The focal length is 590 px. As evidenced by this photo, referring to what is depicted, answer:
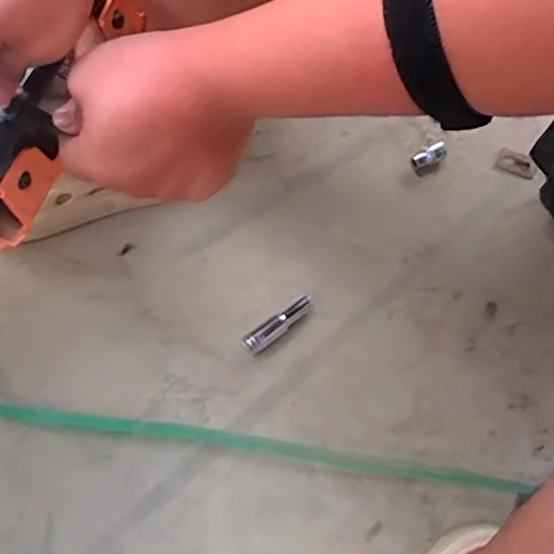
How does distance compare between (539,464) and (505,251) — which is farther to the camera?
(505,251)

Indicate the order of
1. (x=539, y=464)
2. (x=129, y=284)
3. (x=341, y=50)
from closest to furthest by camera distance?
(x=341, y=50)
(x=539, y=464)
(x=129, y=284)

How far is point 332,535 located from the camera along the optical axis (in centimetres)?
51.7

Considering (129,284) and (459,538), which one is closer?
(459,538)

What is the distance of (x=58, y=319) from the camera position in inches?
23.36

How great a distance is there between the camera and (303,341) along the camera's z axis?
1.929 feet

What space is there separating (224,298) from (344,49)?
1.291ft

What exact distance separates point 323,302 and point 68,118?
0.337 metres

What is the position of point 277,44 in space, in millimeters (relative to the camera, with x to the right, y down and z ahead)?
(0, -101, 254)

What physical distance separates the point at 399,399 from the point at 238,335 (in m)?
0.168

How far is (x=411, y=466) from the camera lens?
53.4cm

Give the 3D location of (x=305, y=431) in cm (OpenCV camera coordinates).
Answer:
(2.6, 14.4, 54.7)

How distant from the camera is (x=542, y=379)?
1.877ft

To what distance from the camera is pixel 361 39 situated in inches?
8.86

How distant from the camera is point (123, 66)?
0.297m

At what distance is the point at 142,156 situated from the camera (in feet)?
1.015

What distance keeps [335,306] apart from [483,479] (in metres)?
0.211

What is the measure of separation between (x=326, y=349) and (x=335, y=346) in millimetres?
10

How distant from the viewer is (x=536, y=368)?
1.892 ft

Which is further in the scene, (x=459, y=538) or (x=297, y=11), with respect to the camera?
(x=459, y=538)

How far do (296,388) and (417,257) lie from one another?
0.193m

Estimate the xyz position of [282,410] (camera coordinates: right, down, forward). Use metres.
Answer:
(0.005, 0.127, 0.557)

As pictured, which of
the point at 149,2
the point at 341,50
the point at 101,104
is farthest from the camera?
the point at 149,2
